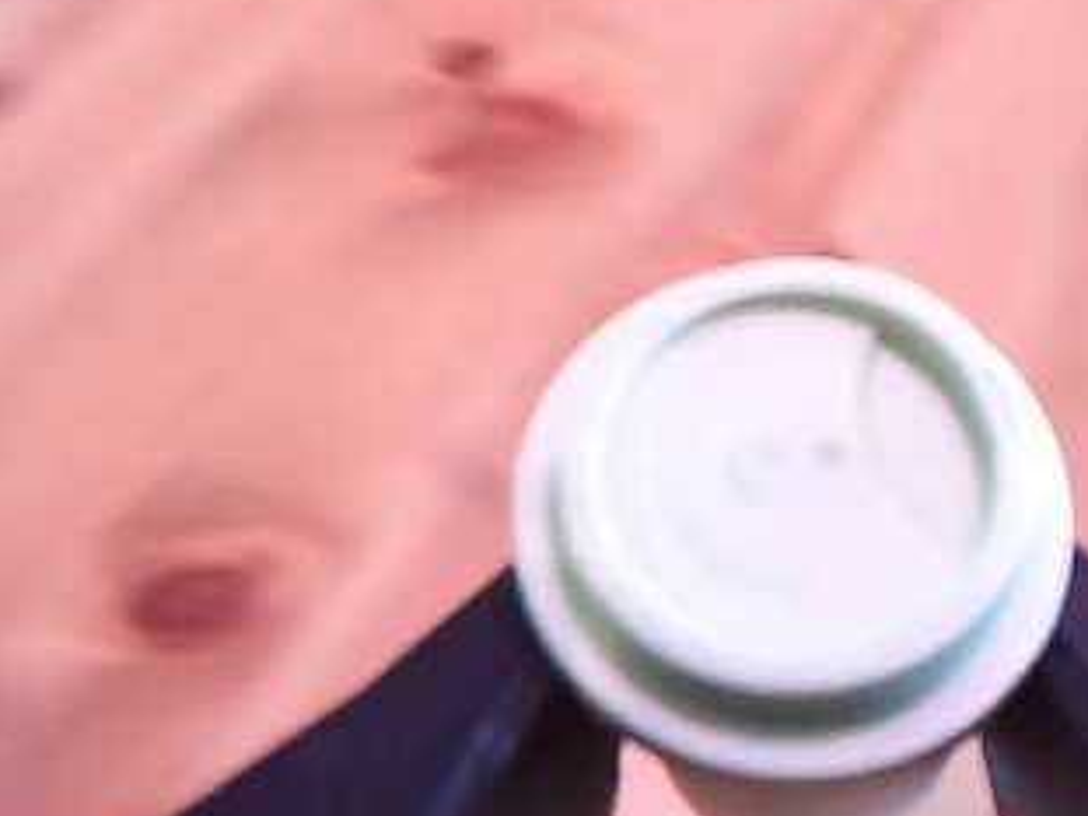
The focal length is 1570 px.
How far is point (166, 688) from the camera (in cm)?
28.2
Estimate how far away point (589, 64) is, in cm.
39.3
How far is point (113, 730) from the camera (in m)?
0.276
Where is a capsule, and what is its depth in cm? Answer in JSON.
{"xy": [792, 520], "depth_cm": 9.0}
